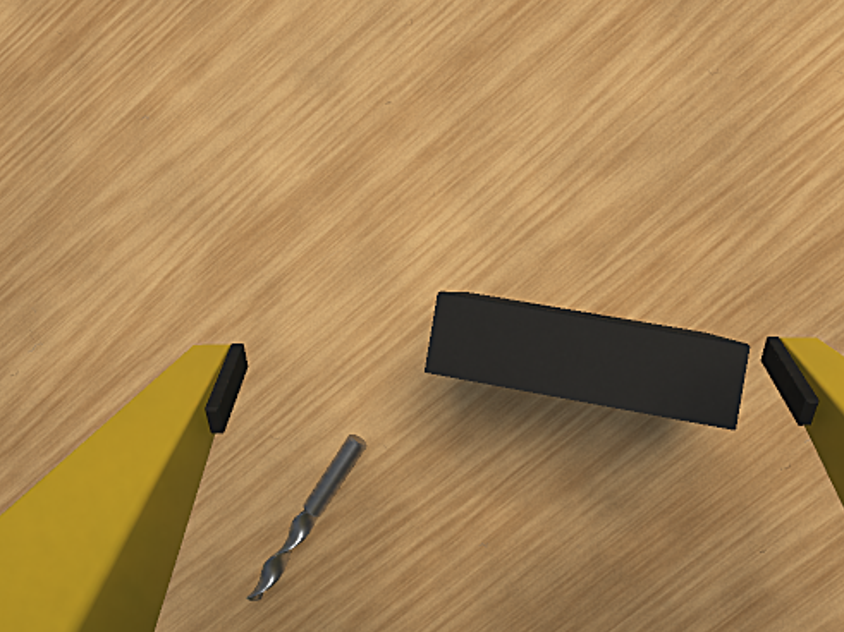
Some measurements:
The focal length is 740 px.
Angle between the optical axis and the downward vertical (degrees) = 11
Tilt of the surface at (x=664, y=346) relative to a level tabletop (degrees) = 0
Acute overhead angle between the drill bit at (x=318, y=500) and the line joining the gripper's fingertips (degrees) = 56
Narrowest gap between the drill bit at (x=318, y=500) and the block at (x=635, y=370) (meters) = 0.04
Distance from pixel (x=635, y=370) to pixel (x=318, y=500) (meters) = 0.12
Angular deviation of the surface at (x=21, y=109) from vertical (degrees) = 90
